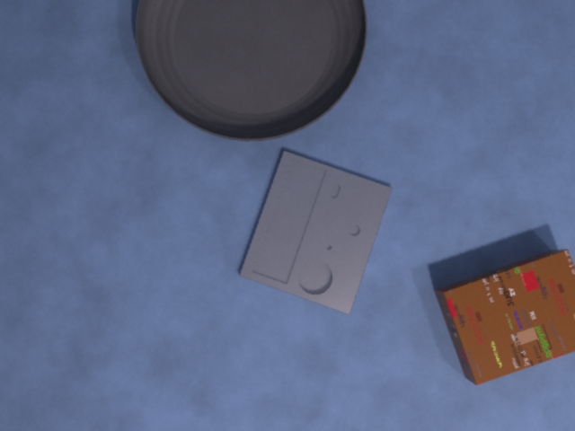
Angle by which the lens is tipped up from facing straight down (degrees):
5
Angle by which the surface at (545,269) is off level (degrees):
0
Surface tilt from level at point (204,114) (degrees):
25
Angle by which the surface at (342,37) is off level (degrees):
22
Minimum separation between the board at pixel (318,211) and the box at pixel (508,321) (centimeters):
8.6
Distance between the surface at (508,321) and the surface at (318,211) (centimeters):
24.5
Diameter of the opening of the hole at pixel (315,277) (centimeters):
4.0
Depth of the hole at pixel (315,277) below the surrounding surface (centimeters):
0.7
